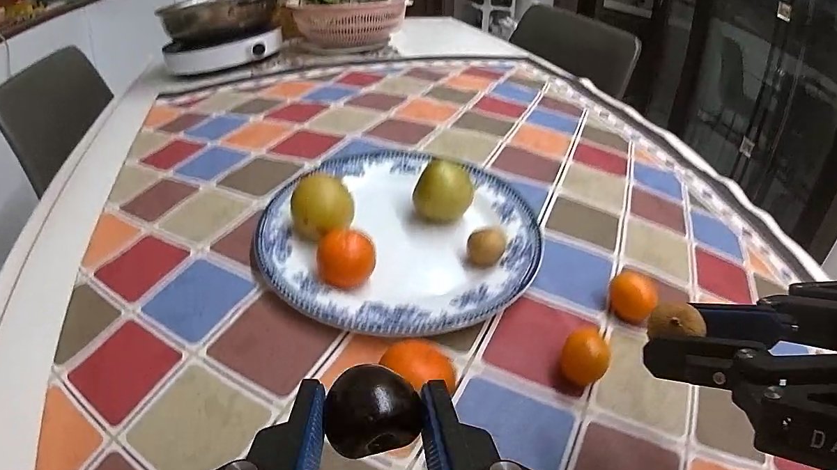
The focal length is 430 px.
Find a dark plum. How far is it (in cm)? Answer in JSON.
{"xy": [371, 412], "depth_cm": 10.9}
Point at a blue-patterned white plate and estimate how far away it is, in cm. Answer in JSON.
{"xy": [421, 290], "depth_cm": 28.5}
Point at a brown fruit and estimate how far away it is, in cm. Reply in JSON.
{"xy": [669, 317], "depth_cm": 14.7}
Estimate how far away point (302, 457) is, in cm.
8.6
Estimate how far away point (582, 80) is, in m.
0.66
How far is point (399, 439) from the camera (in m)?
0.11
